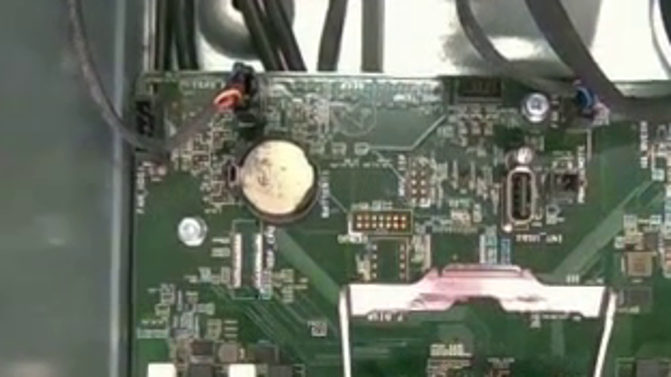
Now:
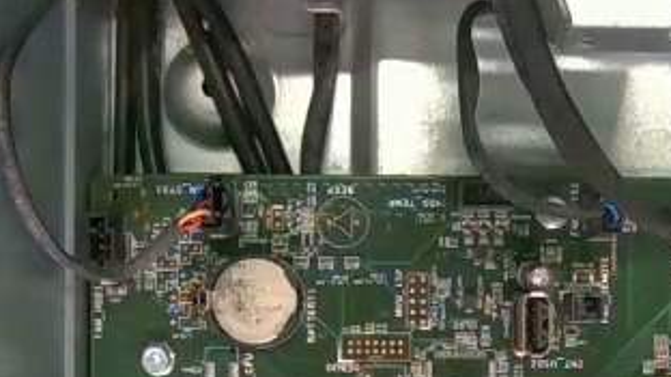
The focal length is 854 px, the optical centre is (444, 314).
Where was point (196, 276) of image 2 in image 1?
[226, 159]
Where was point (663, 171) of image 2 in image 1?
[633, 75]
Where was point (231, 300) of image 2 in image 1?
[257, 176]
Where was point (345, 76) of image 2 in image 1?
out of view
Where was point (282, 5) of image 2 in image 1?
out of view
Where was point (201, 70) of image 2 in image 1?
out of view
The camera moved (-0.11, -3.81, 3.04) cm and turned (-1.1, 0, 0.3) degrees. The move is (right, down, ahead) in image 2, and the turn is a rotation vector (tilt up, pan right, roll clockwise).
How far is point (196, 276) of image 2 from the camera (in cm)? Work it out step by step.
In image 1: (226, 159)
Lens distortion: small
Corrected for the turn = (226, 159) rotated by (1.1, 0, -0.3) degrees = (224, 143)
Disparity in y = 143 − 276 = -133 px
Pixels from centre = 143 − 314 = -171 px
Depth = (focal length × move down − pixels from centre × move ahead) ÷ disparity = (854 × (-3.81) − (-171) × 3.04) ÷ (-133) = (-3253.74 − (-519.84)) ÷ (-133) = -2733.9 ÷ (-133) = 20.6 cm
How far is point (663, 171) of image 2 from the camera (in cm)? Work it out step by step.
In image 1: (633, 75)
Lens distortion: small
Corrected for the turn = (633, 75) rotated by (1.1, 0, -0.3) degrees = (633, 56)
Disparity in y = 56 − 171 = -115 px
Pixels from centre = 56 − 314 = -258 px
Depth = (focal length × move down − pixels from centre × move ahead) ÷ disparity = (854 × (-3.81) − (-258) × 3.04) ÷ (-115) = (-3253.74 − (-784.32)) ÷ (-115) = -2469.42 ÷ (-115) = 21.5 cm
